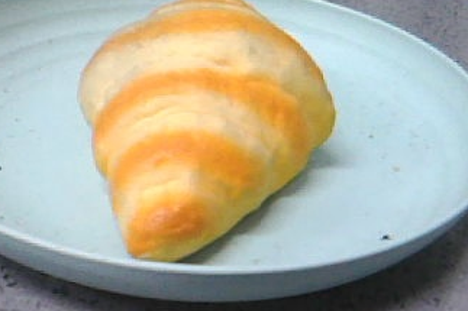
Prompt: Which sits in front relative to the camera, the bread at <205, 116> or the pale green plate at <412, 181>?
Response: the bread

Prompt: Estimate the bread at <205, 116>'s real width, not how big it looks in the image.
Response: approx. 3.0in

